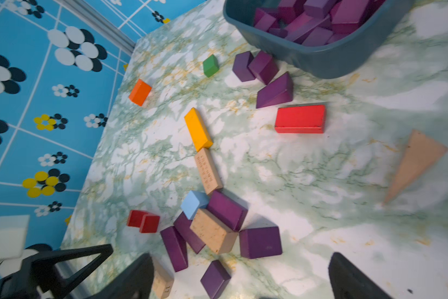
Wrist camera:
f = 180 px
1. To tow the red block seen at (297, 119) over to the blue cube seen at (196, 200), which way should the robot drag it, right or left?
left
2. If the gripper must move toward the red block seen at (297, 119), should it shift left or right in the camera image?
right
